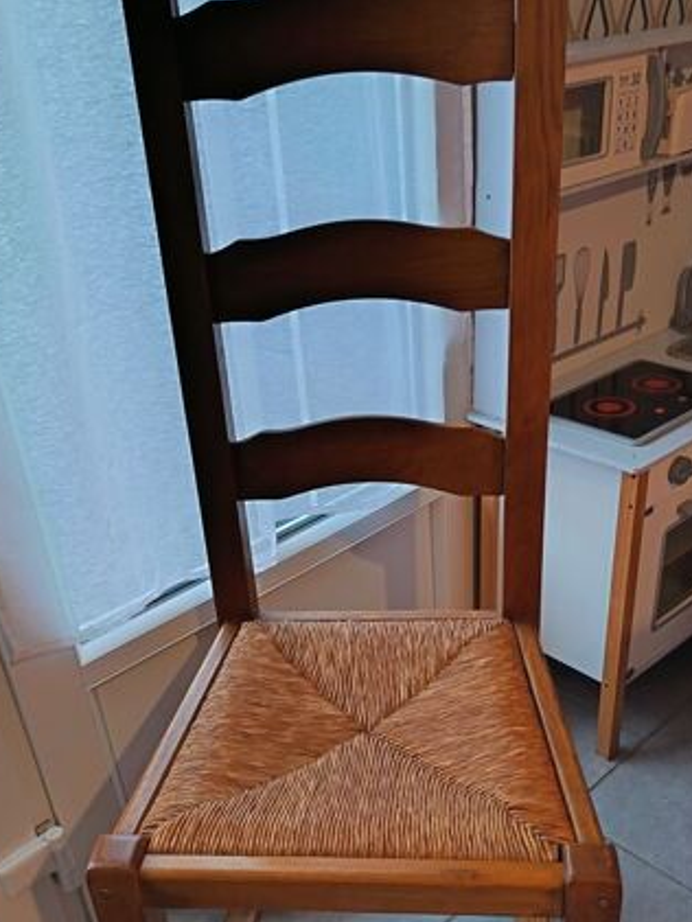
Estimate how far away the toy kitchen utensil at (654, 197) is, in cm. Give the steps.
Edges: (654, 169), (651, 225)
Real size ≈ 8.4 cm
Size in the image = √((654 - 651)² + (225 - 169)²) = 56 px
Focal length ≈ 970 px
Distance = focal length × real size / size in the image = 970 × 8.4 / 56 = 145.5 cm
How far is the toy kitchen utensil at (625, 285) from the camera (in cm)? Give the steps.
Edges: (631, 240), (623, 330)
Real size ≈ 14.3 cm
Size in the image = √((631 - 623)² + (330 - 240)²) = 90 px
Distance = focal length × real size / size in the image = 970 × 14.3 / 90 = 154.1 cm
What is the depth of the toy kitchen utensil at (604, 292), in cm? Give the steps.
Edges: (605, 248), (600, 337)
Real size ≈ 13.8 cm
Size in the image = √((605 - 600)² + (337 - 248)²) = 89 px
Distance = focal length × real size / size in the image = 970 × 13.8 / 89 = 150.4 cm
